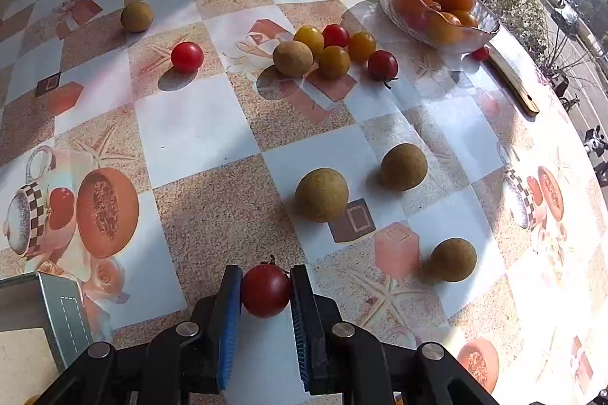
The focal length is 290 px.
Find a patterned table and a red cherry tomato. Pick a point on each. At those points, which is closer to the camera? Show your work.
Patterned table: at (193, 130), depth ≈ 16.5 cm
Red cherry tomato: at (266, 291), depth ≈ 11.0 cm
Compare the depths: 11.0 < 16.5
Closer to the camera: red cherry tomato
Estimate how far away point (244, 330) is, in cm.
13.1
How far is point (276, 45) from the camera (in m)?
0.193
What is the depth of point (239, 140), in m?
0.164
